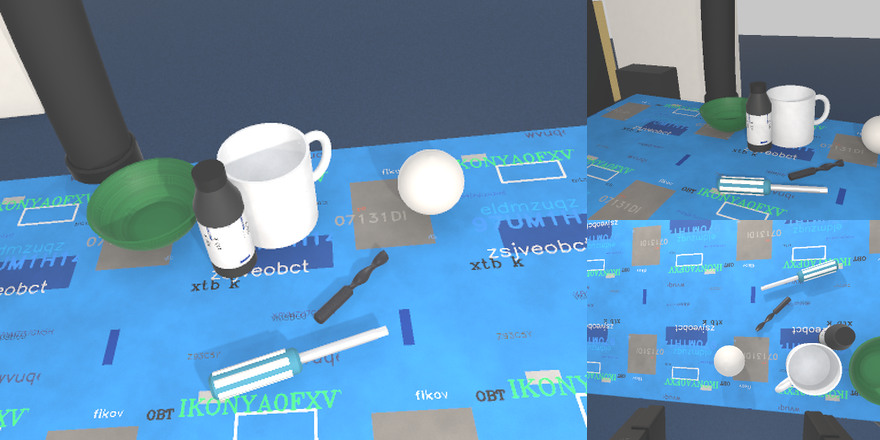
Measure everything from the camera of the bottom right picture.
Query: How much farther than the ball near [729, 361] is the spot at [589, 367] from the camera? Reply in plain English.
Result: by 5.5 inches
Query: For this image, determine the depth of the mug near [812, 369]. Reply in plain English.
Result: Somewhere near 19.9 inches.
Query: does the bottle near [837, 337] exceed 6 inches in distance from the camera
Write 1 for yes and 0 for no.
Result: 1
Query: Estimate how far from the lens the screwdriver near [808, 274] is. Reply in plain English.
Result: Depth: 19.7 inches.
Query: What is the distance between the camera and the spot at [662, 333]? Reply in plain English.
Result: Maybe 22.9 inches.
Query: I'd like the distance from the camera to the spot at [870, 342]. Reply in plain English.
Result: 18.2 inches, roughly.
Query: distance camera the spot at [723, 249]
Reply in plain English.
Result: Roughly 22.2 inches.
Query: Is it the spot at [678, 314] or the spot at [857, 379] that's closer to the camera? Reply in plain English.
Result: The spot at [857, 379], it seems.
